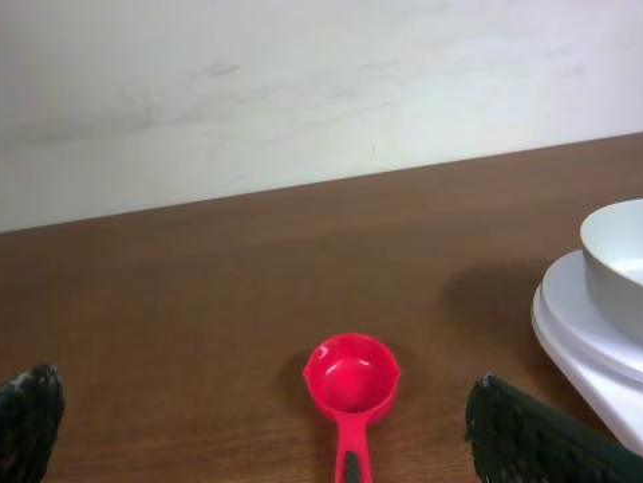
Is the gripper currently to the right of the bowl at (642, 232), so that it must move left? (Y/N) N
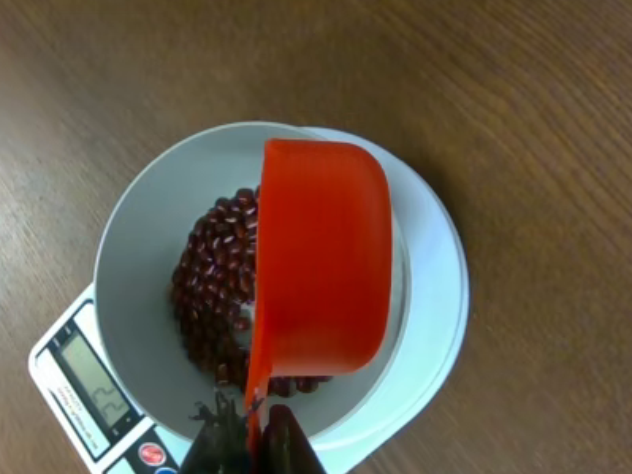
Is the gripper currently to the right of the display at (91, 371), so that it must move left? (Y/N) Y
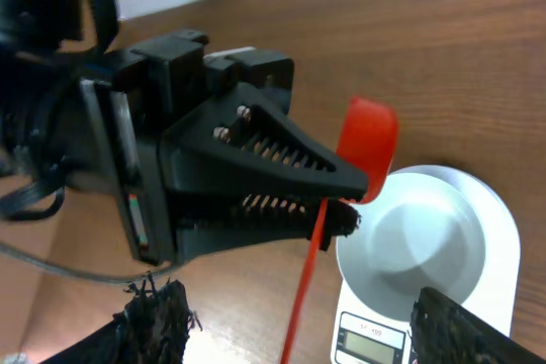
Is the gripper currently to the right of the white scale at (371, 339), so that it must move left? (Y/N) N
